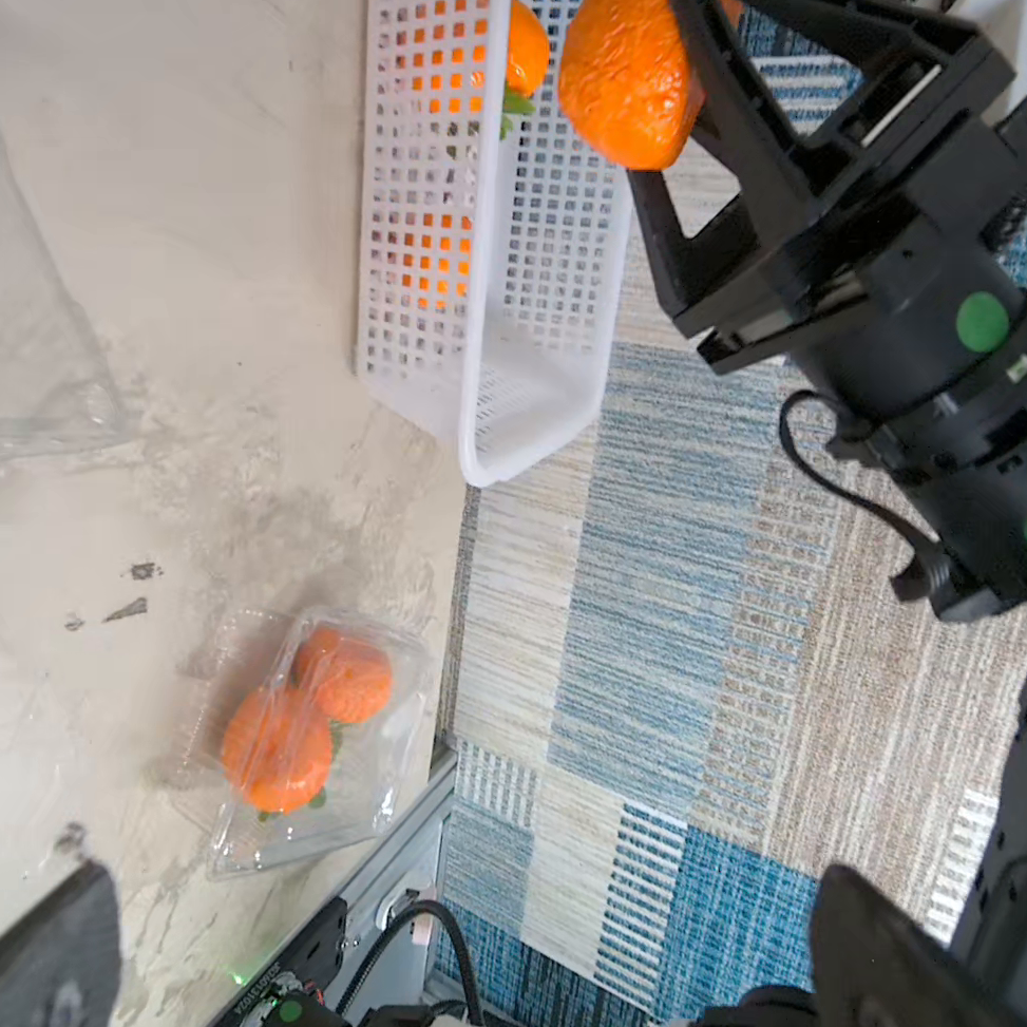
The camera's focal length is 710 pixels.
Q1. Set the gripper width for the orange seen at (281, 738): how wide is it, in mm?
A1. My estimate is 59 mm.

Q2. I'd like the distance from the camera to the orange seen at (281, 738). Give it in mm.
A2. Estimated at 379 mm.

